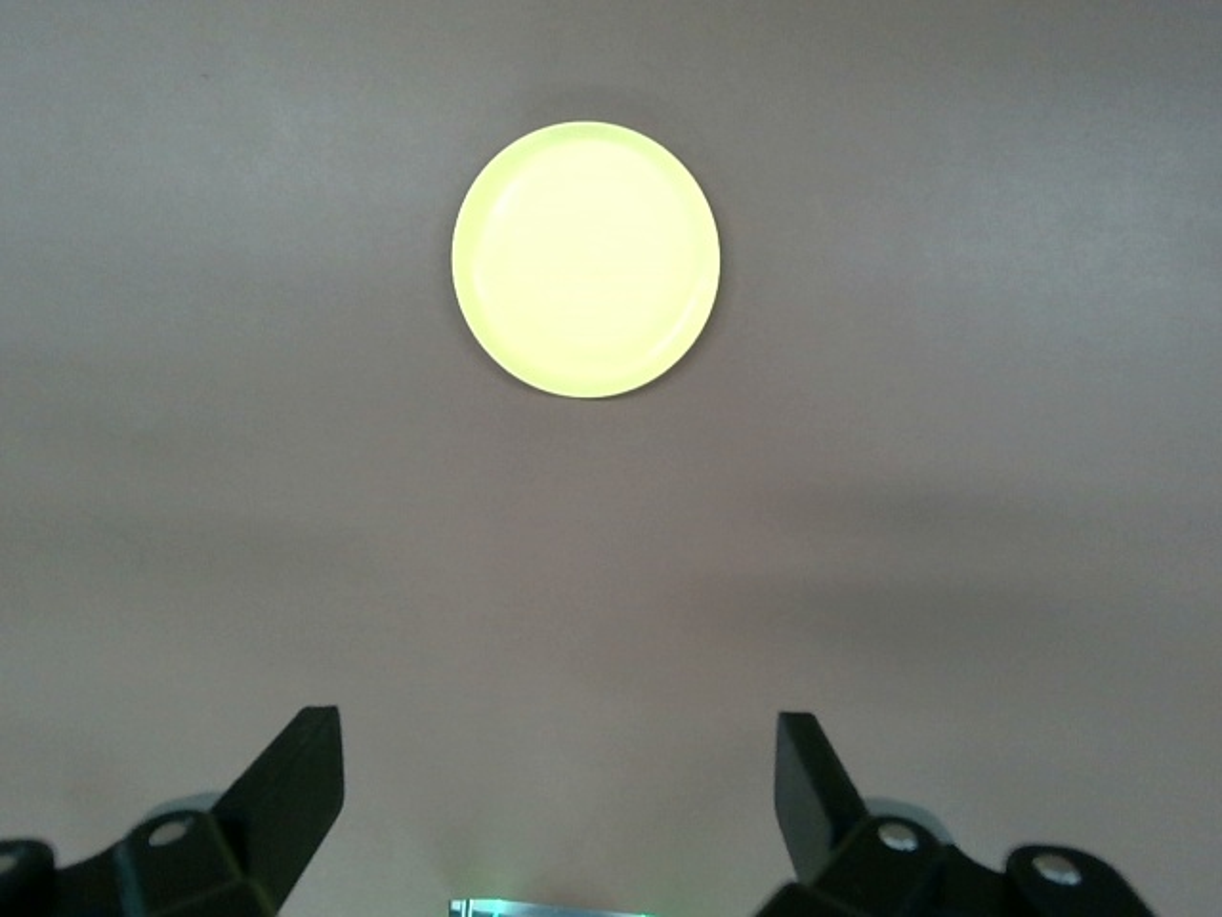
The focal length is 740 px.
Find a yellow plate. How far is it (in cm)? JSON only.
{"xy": [587, 256], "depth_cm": 52.2}
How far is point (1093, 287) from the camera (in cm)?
52.4
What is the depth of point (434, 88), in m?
0.507
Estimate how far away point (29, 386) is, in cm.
55.7
